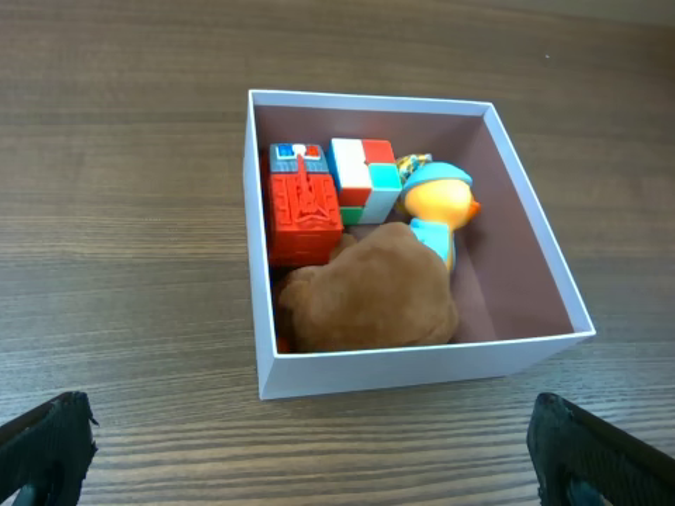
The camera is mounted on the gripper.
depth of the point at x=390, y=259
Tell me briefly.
Seen from the camera, the point at x=390, y=259 lies at a depth of 27.2 cm.

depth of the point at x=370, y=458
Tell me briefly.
Seen from the camera, the point at x=370, y=458 lies at a depth of 29.8 cm.

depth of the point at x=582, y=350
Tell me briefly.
Seen from the camera, the point at x=582, y=350 lies at a depth of 37.7 cm.

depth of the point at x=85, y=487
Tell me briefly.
Seen from the camera, the point at x=85, y=487 lies at a depth of 25.3 cm.

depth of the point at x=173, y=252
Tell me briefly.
Seen from the camera, the point at x=173, y=252 lies at a depth of 33.9 cm.

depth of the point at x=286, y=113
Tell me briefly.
Seen from the camera, the point at x=286, y=113 lies at a depth of 33.5 cm.

